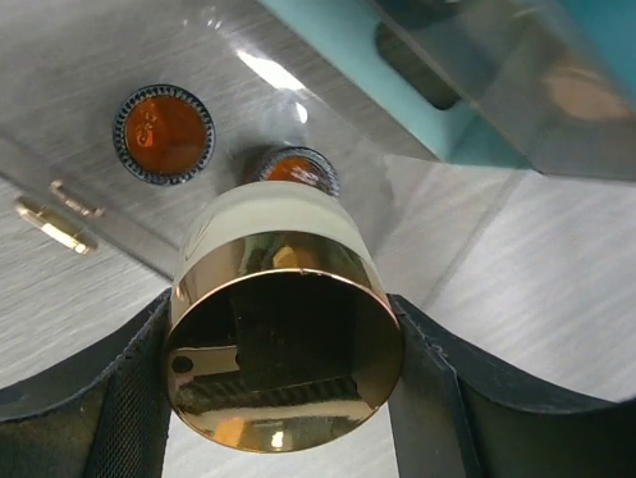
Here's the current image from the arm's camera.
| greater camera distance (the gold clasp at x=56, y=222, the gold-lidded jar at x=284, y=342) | gold clasp |
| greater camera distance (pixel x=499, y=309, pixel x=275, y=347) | pixel x=499, y=309 |
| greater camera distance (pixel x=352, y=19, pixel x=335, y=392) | pixel x=352, y=19 |
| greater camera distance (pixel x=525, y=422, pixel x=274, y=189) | pixel x=274, y=189 |
